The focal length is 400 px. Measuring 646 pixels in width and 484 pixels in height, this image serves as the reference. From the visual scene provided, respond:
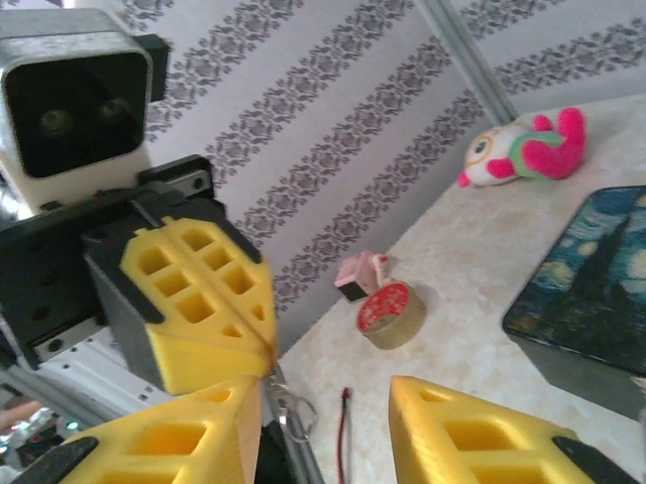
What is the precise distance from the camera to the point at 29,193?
140 millimetres

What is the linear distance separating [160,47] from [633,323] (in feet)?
1.056

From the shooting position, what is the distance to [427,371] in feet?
1.587

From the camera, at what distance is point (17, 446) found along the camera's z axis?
1079mm

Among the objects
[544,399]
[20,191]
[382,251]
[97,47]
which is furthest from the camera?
[382,251]

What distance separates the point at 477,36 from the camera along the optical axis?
777 millimetres

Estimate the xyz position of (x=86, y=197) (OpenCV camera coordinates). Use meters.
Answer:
(-0.095, -0.020, 0.158)

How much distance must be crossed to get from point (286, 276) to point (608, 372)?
60.5cm

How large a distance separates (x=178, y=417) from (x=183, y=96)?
0.721m

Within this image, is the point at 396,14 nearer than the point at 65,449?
No

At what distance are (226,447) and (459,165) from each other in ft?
2.927

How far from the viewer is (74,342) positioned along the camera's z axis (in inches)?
6.73

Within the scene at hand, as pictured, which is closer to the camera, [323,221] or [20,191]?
[20,191]

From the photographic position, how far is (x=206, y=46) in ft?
2.256

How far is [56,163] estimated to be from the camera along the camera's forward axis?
0.128m

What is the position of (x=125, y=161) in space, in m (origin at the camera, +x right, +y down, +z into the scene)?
(-0.080, -0.034, 0.159)

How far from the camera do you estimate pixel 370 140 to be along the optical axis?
805mm
